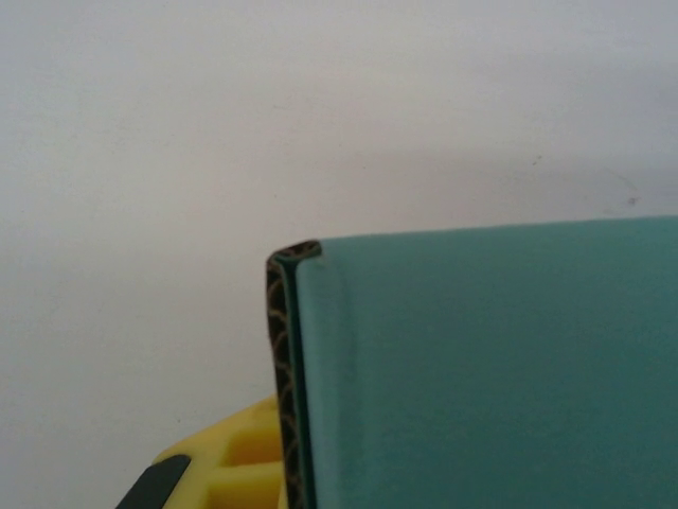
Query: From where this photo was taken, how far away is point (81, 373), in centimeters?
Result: Point (81, 373) sits about 13.7 cm away.
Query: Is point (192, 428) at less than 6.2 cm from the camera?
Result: nope
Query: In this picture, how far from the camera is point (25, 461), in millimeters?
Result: About 125 mm.
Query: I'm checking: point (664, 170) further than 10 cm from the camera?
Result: yep
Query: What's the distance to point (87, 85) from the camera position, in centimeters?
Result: Approximately 20.0 cm.
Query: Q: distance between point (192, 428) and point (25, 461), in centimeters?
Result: Around 5.1 cm.
